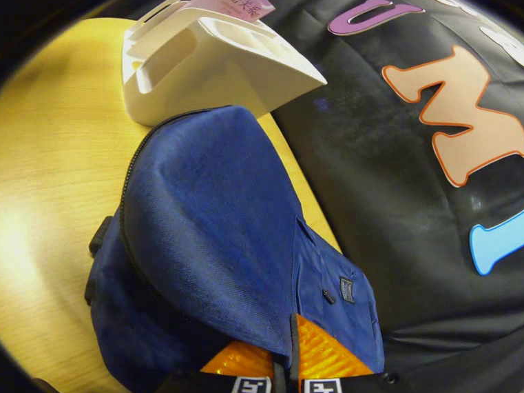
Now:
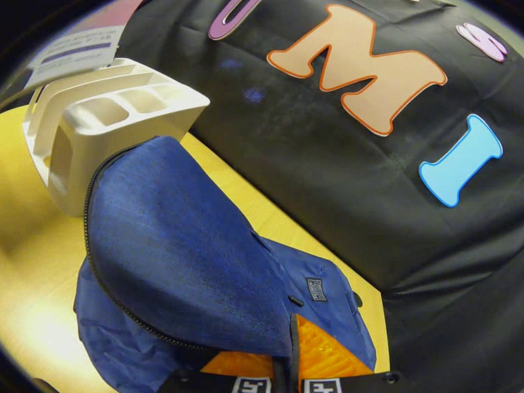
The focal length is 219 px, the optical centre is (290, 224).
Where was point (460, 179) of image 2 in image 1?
[500, 252]
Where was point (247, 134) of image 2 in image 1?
[329, 134]
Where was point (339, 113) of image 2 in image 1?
[425, 148]
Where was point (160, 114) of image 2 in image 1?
[286, 64]
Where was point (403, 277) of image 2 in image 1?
[407, 325]
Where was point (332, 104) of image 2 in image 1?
[423, 137]
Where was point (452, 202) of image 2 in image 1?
[484, 271]
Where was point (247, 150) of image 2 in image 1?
[322, 149]
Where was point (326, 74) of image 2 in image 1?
[430, 107]
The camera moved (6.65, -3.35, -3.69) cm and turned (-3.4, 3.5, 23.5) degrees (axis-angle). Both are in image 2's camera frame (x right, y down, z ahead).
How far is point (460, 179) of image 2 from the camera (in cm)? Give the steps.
Match in image 1: (500, 252)
Lens distortion: too large to triangulate
Estimated depth ≈ 44.8 cm
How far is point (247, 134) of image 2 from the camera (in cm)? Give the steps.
Match in image 1: (329, 134)
Lens distortion: too large to triangulate
Estimated depth ≈ 54.3 cm
